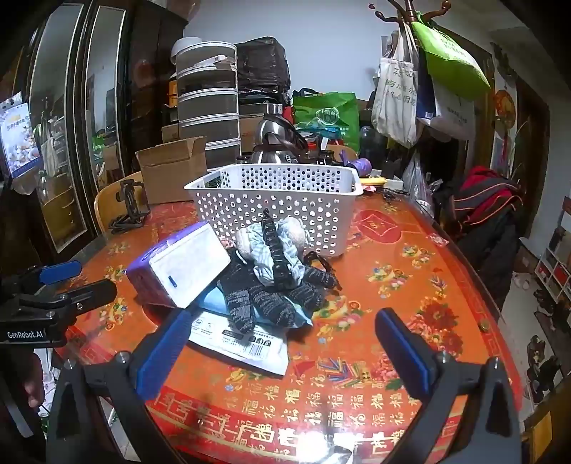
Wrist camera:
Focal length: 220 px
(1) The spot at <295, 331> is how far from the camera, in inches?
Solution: 9.8 in
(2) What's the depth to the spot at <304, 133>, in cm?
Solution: 73.6 cm
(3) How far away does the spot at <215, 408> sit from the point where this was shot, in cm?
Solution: 16.4 cm
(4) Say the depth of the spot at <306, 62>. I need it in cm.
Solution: 112.7 cm
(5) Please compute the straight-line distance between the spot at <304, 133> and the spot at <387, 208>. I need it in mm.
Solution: 415 mm
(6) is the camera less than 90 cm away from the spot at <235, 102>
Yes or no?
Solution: Yes
